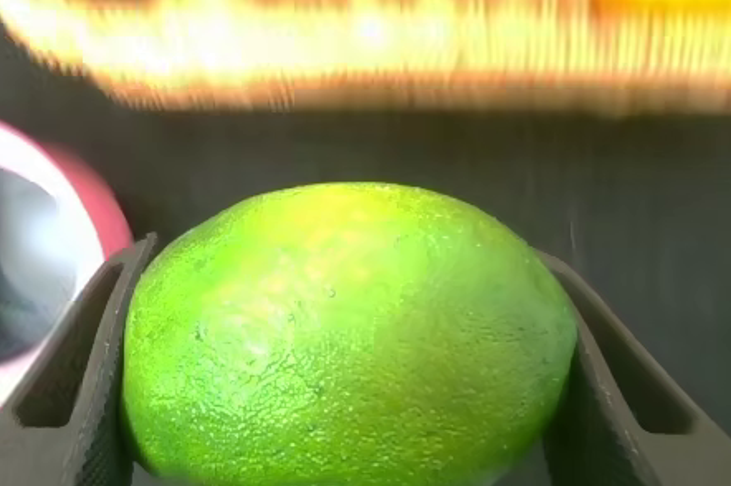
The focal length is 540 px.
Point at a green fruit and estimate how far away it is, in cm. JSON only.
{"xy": [351, 333], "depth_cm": 7.7}
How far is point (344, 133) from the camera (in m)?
0.221
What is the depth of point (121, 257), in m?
0.115
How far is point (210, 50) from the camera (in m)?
0.154
